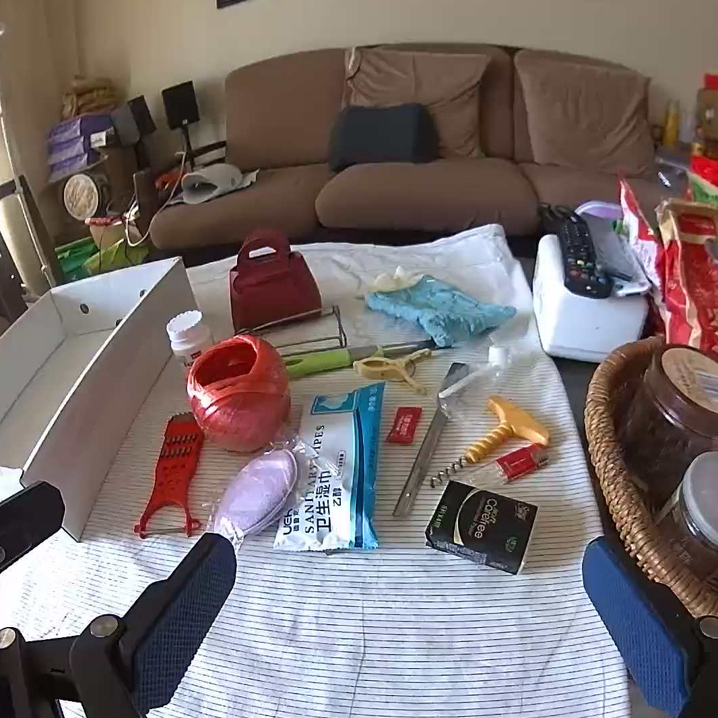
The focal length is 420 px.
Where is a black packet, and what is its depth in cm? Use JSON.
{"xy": [479, 526], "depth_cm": 28.8}
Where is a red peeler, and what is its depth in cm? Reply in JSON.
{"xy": [180, 450], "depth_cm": 37.5}
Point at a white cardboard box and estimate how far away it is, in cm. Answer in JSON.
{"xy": [53, 399], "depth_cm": 45.1}
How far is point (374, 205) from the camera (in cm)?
105.1
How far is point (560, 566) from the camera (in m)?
0.287
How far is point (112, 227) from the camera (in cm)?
118.1
